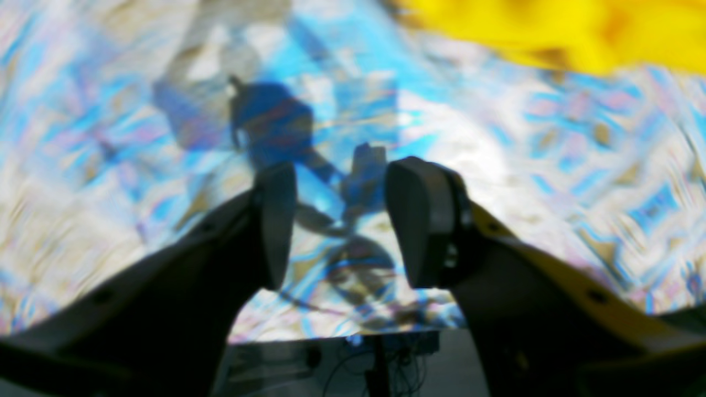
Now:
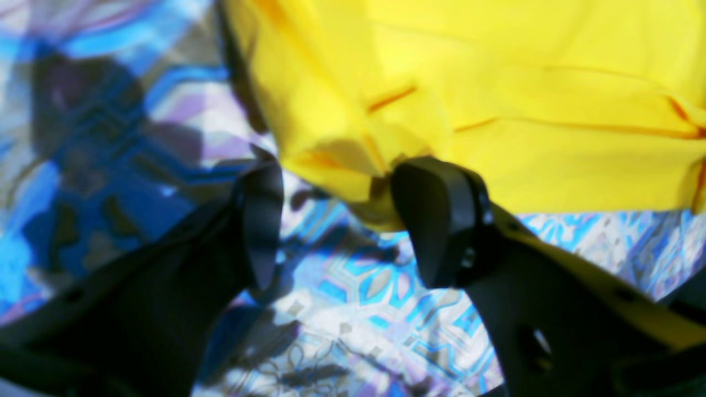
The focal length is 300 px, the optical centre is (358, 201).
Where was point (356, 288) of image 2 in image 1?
[524, 140]
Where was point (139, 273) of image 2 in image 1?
on the gripper
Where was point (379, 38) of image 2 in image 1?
out of view
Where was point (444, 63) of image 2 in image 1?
out of view
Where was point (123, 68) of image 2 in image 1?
out of view
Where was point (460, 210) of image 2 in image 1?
moved
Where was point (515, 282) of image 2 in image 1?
on the gripper
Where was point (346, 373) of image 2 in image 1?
hidden
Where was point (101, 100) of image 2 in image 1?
out of view
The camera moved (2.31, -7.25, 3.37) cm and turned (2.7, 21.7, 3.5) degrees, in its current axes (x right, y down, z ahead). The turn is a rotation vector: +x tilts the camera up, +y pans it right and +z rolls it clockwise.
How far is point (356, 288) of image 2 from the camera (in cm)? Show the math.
In image 1: (524, 140)
Lens distortion: small
Without the rotation = (524, 140) rotated by (-2.7, -21.7, -3.5) degrees = (393, 155)
Parallax in y = 155 − 288 = -133 px
Pixels from centre = 155 − 201 = -46 px
Depth = (focal length × move down − pixels from centre × move ahead) / parallax = (300 × (-7.25) − (-46) × 3.37) / (-133) = (-2175 − (-155.02)) / (-133) = -2019.98 / (-133) = 15.2 cm
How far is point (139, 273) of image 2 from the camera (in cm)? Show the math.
In image 1: it moves with the camera, so can't triangulate
Depth ≈ 5.9 cm
